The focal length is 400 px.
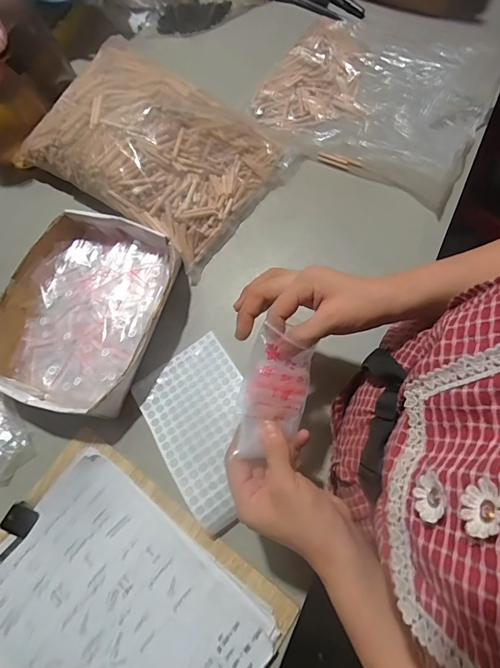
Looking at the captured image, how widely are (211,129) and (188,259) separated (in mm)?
200

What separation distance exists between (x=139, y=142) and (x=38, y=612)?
0.56 meters

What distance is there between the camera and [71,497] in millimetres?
498

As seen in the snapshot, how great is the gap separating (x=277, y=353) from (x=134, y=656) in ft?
1.15

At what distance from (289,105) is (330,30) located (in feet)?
0.58

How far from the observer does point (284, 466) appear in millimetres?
362

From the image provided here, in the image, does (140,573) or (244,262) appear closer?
(140,573)

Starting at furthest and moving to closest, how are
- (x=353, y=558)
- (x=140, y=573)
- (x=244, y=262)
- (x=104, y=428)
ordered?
(x=244, y=262), (x=104, y=428), (x=140, y=573), (x=353, y=558)

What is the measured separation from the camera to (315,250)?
0.58 metres

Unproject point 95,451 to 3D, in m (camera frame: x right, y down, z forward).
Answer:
(-0.176, 0.133, 0.501)

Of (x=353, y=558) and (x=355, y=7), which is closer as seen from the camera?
(x=353, y=558)

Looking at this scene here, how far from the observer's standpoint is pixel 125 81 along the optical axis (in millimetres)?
568

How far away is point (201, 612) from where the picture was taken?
1.497ft

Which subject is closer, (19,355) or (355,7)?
(19,355)

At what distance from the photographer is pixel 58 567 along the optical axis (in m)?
0.48

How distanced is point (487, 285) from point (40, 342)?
0.52 meters

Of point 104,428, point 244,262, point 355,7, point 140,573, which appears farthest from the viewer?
point 355,7

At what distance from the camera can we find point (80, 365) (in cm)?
53.1

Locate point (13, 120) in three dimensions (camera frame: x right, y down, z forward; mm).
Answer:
(-356, -328, 619)

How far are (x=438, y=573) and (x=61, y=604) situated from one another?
427 millimetres

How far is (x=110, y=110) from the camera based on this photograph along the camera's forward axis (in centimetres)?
54.4

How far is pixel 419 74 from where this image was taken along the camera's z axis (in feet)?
1.86

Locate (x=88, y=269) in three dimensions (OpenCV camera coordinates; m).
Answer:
(-0.216, -0.092, 0.562)
